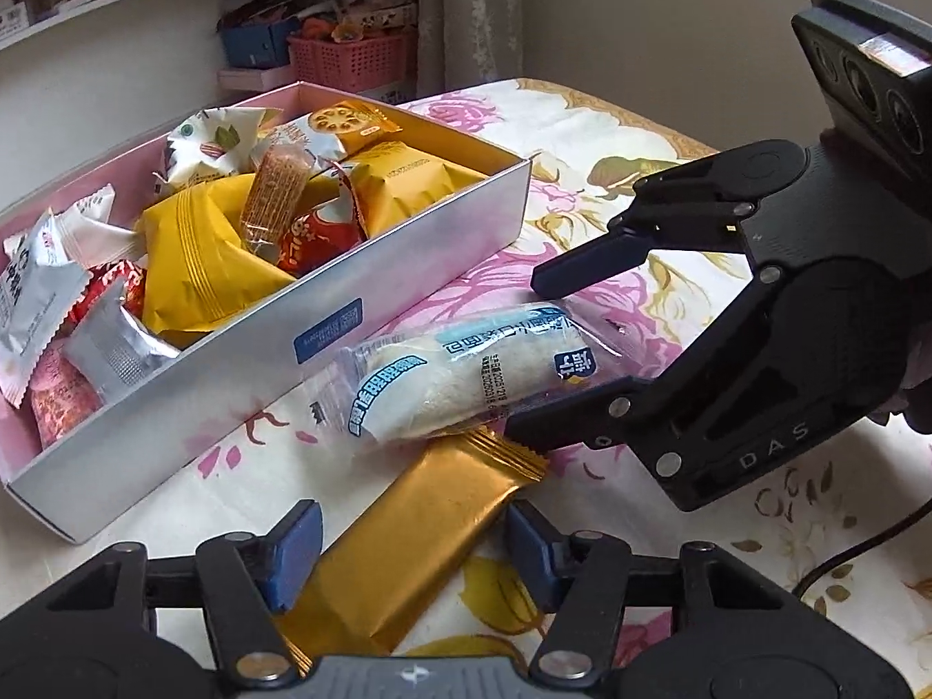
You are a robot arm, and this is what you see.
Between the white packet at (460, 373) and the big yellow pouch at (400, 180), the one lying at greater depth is the big yellow pouch.
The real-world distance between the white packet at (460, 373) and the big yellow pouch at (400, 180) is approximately 0.10 m.
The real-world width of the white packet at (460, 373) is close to 0.04 m.
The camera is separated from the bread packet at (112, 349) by 0.15 m.
